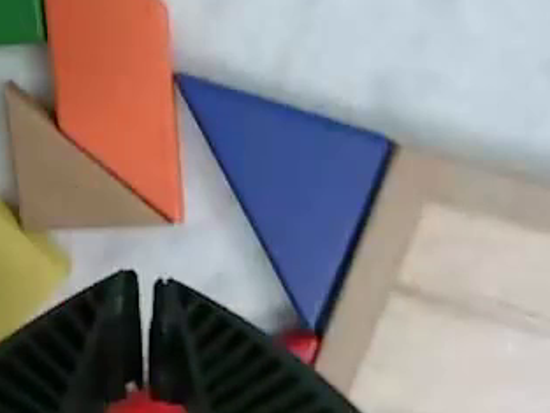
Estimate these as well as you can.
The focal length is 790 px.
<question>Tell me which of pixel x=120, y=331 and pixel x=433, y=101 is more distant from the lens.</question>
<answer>Pixel x=433, y=101</answer>
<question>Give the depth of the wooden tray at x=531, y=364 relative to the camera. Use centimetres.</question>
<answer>18.4 centimeters</answer>
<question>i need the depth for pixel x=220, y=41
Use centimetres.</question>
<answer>16.0 centimeters</answer>
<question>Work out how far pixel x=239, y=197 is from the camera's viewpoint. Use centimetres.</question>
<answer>16.7 centimeters</answer>
